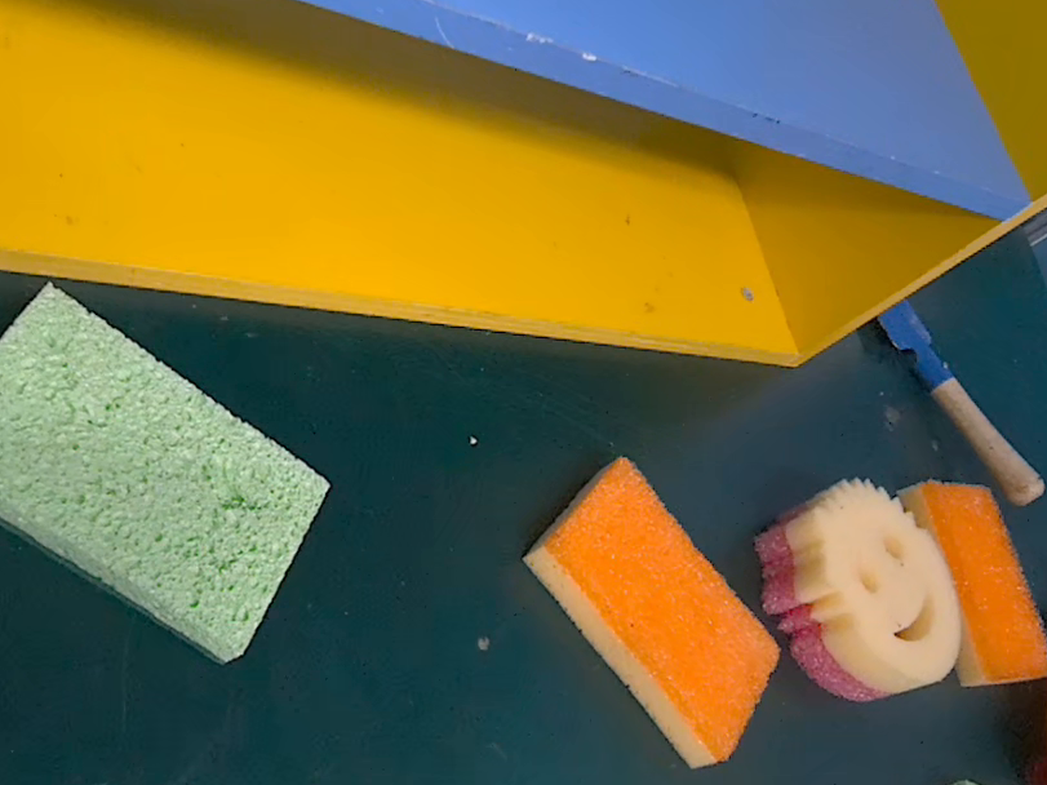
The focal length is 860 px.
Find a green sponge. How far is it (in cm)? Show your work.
Location: (76, 435)
Opposite edges: (66, 562), (187, 380)
Apparent span = √((187 - 66)² + (562 - 380)²) = 219 px
Actual span ≈ 7.0 cm
Depth = focal length · actual span / apparent span = 860 · 7.0 / 219 = 27.5 cm
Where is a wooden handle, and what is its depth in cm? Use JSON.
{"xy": [1006, 462], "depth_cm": 56.2}
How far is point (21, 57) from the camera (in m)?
0.327
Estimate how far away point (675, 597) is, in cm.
38.4
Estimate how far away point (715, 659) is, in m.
0.381
